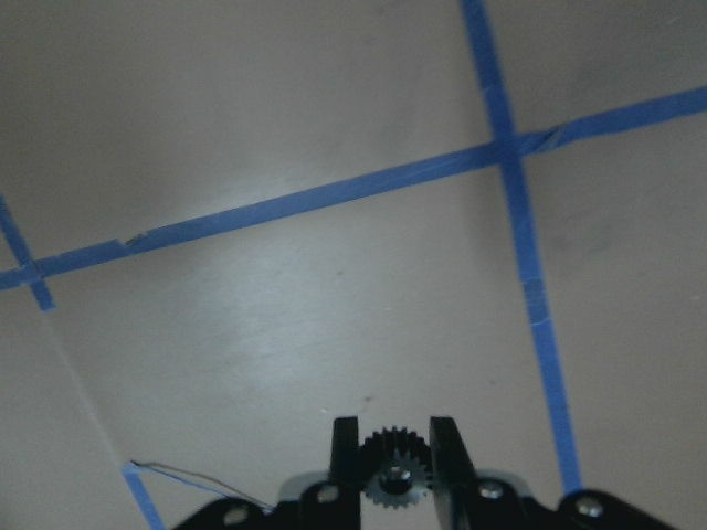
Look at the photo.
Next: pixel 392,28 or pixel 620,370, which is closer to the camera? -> pixel 392,28
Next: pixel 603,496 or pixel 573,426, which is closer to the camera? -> pixel 603,496
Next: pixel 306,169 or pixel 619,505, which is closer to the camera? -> pixel 619,505
